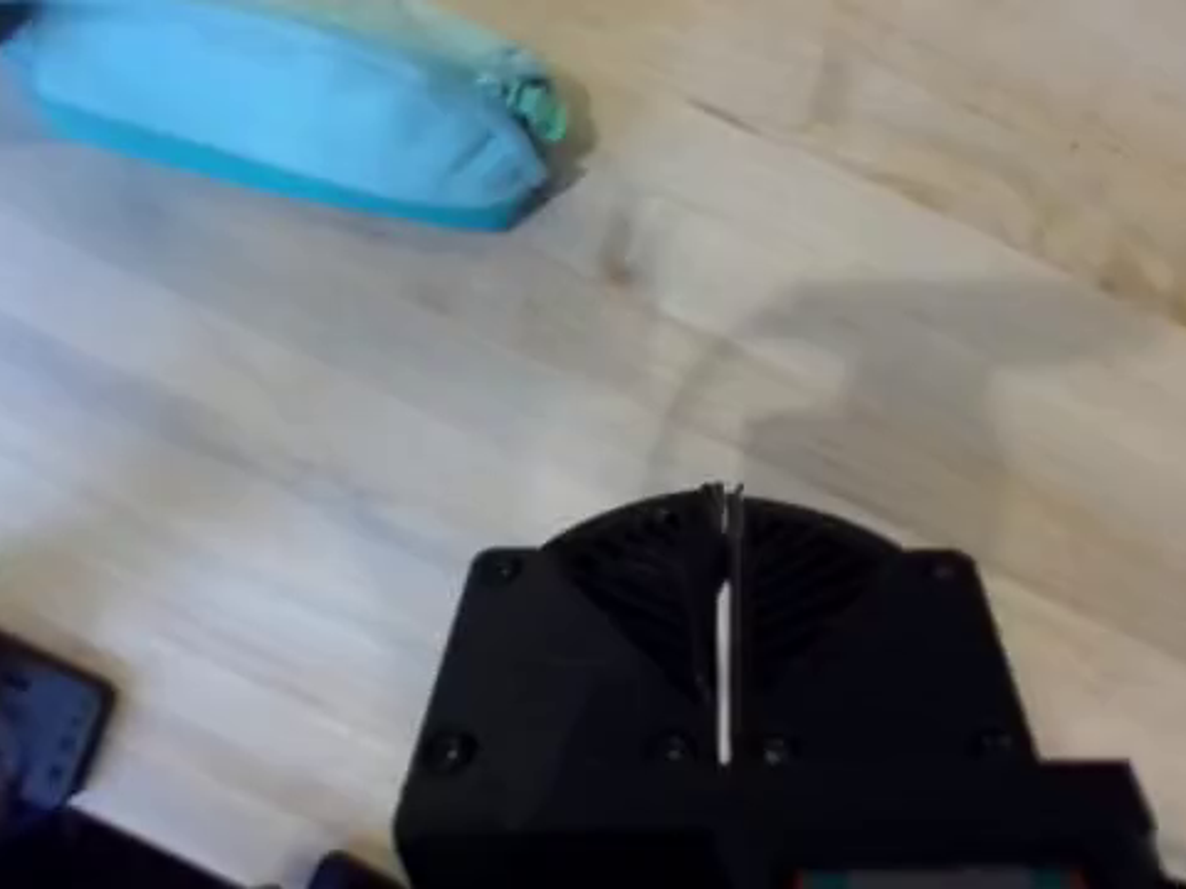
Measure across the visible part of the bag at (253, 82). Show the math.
True span ≈ 21.7 cm
Edge pixels: (9, 42), (565, 135)
Span in the image = √((565 - 9)² + (135 - 42)²) = 564 px
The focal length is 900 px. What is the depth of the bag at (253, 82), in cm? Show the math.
Distance from the camera = focal length · true span / span in the image = 900 · 21.7 / 564 = 34.6 cm
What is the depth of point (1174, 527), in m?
0.408
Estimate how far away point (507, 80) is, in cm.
34.3
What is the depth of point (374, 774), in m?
0.445
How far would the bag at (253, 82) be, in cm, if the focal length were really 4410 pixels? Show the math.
Distance from the camera = focal length · true span / span in the image = 4410 · 21.7 / 564 = 169.7 cm
